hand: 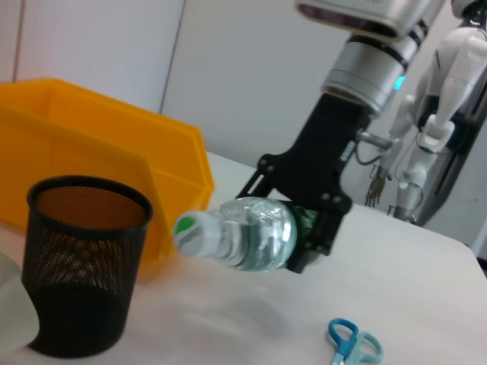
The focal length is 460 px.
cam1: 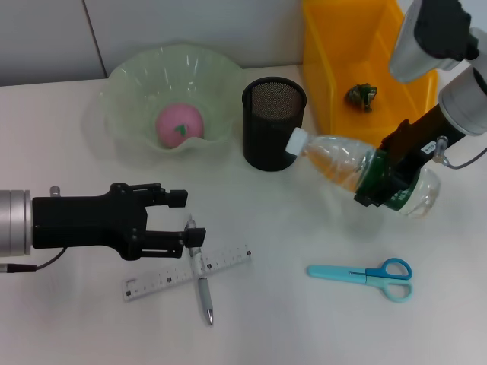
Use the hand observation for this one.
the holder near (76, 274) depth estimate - 30.4 centimetres.
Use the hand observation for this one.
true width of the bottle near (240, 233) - 5.5 centimetres.
